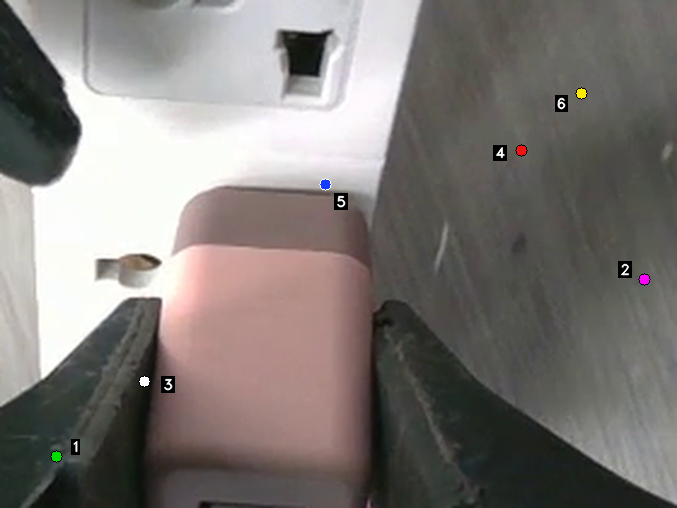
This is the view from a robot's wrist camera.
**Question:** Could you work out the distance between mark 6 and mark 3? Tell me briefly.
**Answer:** The distance is about 130 mm.

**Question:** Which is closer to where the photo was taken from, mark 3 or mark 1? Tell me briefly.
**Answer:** It's mark 1.

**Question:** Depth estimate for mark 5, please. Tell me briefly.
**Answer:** Approximately 145 mm.

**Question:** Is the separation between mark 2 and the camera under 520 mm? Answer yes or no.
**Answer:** yes

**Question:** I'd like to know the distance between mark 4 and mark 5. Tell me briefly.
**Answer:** Around 88 mm.

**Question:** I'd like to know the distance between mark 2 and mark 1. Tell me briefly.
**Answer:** About 161 mm apart.

